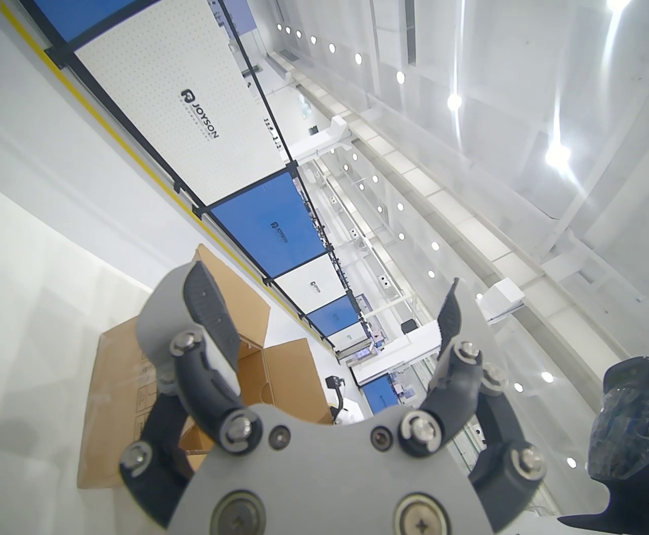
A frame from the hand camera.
Of point x=289, y=333 and point x=367, y=151, the one sitting further away is point x=367, y=151.
As the crow flies, point x=108, y=470 to point x=429, y=158 is 7.24 m.
The depth gap between point x=588, y=148 and the farther point x=515, y=168 is 1.22 m.
In the real scene, point x=144, y=42 and point x=515, y=168 are separated by 5.72 m, point to point.
From the lens, point x=144, y=42 is about 1.48 m away.
